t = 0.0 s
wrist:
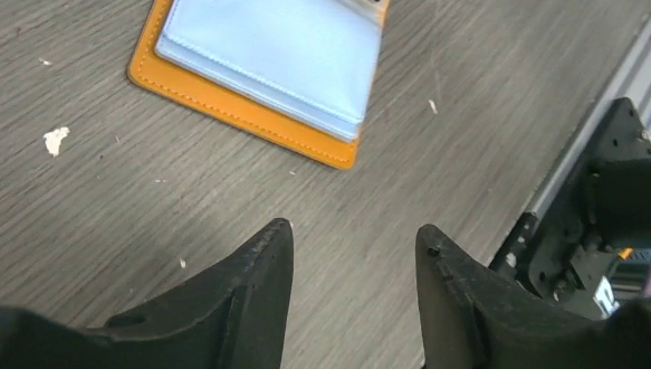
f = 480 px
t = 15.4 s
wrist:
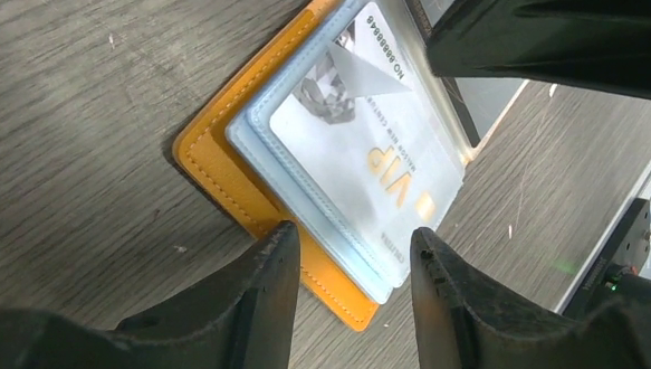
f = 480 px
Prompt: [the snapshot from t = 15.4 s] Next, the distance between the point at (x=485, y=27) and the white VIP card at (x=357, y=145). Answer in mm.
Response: 53mm

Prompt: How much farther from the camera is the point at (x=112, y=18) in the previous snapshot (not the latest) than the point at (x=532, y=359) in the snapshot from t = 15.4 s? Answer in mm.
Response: 140mm

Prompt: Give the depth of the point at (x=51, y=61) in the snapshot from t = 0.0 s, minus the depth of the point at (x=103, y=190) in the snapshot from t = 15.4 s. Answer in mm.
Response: 55mm

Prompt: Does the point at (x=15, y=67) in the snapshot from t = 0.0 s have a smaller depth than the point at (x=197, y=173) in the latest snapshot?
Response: nope

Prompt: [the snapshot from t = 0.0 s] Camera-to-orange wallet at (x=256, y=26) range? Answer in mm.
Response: 205mm

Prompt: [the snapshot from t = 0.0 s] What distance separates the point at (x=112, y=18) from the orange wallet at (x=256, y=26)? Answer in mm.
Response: 55mm

